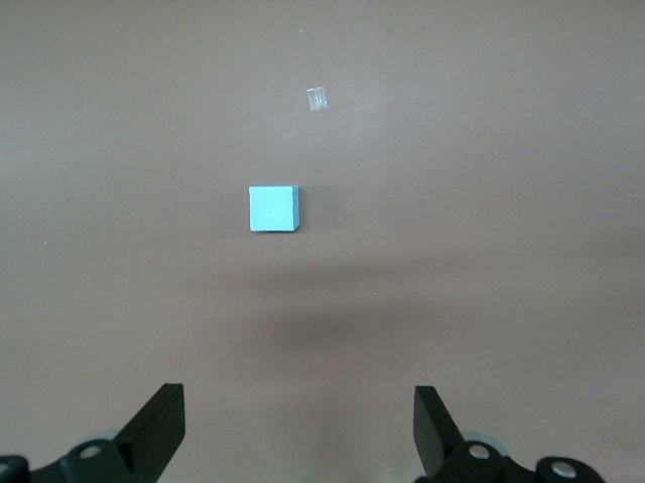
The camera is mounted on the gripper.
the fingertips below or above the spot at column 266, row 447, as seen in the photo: above
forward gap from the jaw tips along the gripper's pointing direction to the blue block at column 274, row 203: 38.5 centimeters
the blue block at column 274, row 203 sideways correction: 6.1 centimeters to the left
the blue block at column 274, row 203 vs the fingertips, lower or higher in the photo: higher
